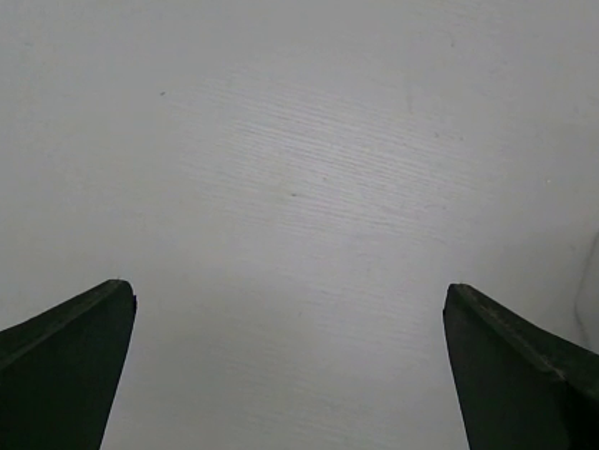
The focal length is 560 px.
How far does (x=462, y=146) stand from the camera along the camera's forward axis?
419 mm

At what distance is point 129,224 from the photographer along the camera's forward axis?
1.292 ft

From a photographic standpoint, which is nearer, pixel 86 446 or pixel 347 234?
pixel 86 446

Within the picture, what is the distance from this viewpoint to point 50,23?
408mm

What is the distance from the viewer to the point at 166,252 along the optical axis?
39.3cm

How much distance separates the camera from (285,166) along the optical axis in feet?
1.34

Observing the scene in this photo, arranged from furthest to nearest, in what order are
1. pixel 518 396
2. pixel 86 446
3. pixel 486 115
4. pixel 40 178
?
1. pixel 486 115
2. pixel 40 178
3. pixel 86 446
4. pixel 518 396

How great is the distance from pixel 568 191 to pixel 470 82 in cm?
11.0

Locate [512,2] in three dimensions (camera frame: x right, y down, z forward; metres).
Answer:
(0.166, -0.174, 0.437)

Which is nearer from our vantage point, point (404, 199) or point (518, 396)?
point (518, 396)

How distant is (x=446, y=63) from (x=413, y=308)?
186 mm

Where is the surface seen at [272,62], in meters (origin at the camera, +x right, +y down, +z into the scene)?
(-0.019, -0.120, 0.416)

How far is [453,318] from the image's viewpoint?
0.14 metres

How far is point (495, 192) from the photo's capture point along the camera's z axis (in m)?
0.42

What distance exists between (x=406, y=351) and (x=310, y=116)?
18.3 centimetres

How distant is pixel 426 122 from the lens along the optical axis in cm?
41.9

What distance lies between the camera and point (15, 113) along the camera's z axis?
0.40m

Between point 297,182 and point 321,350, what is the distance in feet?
0.39

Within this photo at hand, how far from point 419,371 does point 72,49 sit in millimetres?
339

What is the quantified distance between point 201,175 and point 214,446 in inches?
7.36

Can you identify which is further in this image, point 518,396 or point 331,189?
point 331,189

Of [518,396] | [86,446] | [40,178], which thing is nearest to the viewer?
[518,396]

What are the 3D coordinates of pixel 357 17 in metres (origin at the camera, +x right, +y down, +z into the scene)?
(0.044, -0.156, 0.425)
